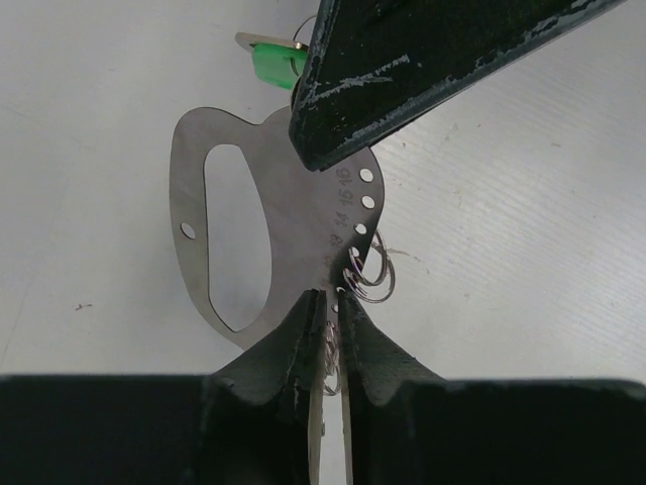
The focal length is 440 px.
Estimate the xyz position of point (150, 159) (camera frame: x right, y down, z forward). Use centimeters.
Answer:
(-10.9, -5.3, 28.0)

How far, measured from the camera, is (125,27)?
0.27m

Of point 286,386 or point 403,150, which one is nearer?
point 286,386

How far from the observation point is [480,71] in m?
0.09

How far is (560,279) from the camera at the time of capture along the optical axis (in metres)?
0.30

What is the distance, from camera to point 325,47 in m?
0.10

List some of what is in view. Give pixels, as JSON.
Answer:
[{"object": "keyring", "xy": [393, 280]}]

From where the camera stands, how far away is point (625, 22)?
0.27 m

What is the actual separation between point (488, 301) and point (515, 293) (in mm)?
20

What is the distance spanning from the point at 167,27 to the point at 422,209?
0.19 meters

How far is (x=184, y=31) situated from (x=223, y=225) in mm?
120

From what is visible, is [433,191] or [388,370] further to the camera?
[433,191]

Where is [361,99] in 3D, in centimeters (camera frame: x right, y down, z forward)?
(0.9, -3.3, 10.1)

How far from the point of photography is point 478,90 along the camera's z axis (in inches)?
10.82

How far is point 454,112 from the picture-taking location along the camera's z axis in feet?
0.91

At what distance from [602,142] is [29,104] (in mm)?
365

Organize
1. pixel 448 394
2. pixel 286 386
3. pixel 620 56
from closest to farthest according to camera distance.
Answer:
pixel 448 394, pixel 286 386, pixel 620 56

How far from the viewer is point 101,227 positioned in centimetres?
28.8
